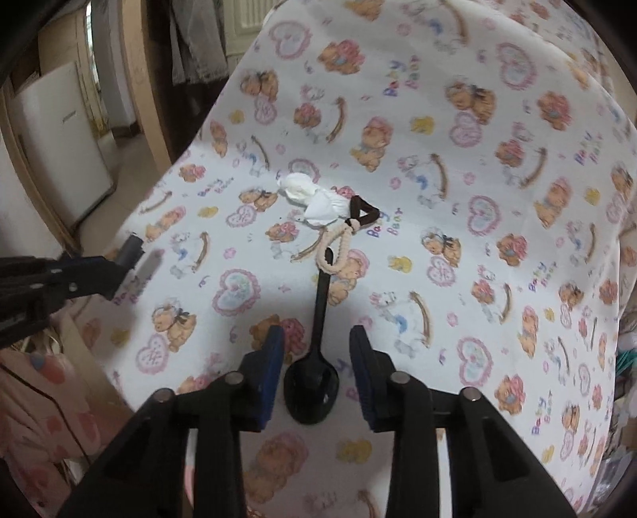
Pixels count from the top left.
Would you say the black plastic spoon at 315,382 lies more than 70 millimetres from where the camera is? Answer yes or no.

Yes

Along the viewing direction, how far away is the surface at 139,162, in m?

About 1.12 metres

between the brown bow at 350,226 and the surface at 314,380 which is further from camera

The brown bow at 350,226

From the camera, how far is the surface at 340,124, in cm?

About 17 centimetres

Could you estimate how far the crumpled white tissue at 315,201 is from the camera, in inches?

About 7 inches

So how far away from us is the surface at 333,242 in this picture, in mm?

About 182 millimetres

